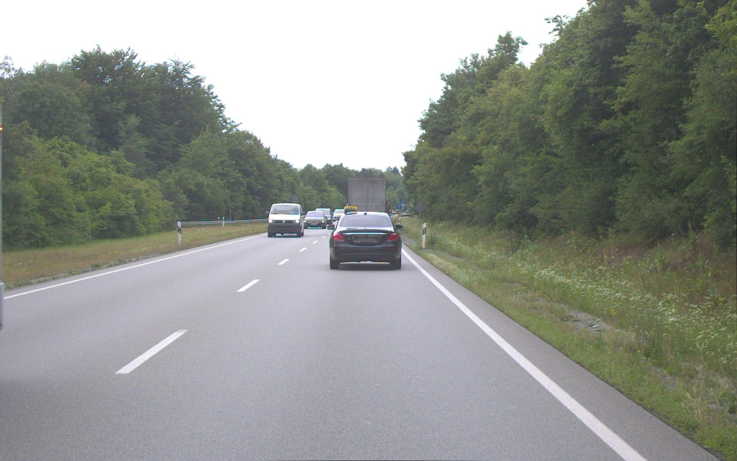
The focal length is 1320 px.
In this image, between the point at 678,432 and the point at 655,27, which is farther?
the point at 655,27

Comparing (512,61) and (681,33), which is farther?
(512,61)

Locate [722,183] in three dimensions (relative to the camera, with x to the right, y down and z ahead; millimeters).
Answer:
(6727, -788, 24856)

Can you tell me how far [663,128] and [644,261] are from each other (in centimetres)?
423

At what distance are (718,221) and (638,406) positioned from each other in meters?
19.7

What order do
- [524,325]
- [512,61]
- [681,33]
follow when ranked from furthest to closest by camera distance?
[512,61]
[681,33]
[524,325]

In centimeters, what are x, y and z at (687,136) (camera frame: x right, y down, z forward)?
(742, -204, 3034)

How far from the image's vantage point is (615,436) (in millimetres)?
8924

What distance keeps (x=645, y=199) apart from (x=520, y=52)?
4862 cm

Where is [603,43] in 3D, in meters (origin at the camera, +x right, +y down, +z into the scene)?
(6.44, -4.90, 35.60)

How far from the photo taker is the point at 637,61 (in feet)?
99.7

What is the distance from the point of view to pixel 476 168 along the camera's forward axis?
68.8 m

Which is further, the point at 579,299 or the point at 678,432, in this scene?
the point at 579,299

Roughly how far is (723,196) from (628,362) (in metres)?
12.8

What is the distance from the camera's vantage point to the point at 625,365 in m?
12.4

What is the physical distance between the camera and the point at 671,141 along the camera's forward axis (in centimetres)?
3152

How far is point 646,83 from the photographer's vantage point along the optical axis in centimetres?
3033

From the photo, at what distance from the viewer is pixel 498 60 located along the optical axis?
7937 centimetres

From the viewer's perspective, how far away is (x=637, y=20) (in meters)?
35.6

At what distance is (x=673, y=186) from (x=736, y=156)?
5.65 metres

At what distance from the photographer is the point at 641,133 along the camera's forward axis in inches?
1257

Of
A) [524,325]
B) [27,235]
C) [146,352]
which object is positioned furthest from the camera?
[524,325]

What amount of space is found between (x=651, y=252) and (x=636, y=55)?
21.7ft
